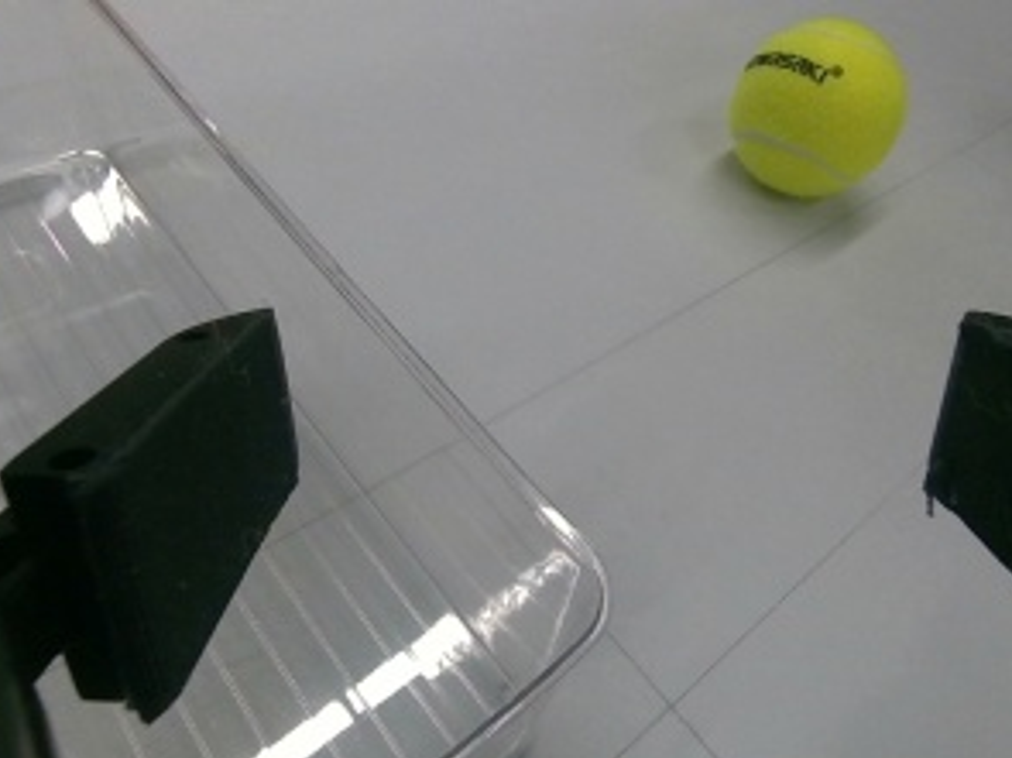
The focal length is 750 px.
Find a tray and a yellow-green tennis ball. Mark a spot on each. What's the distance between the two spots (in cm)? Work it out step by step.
Tray: at (63, 228), depth ≈ 23.8 cm
Yellow-green tennis ball: at (821, 101), depth ≈ 27.0 cm
Difference in the image plane ≈ 26.1 cm
Depth difference = 27.0 - 23.8 = 3.2 cm
Total distance = √(difference in the image plane² + depth difference²) = √(26.1² + 3.2²) = 26.3 cm
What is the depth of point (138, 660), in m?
0.068
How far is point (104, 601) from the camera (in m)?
0.064
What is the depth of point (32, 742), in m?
0.046
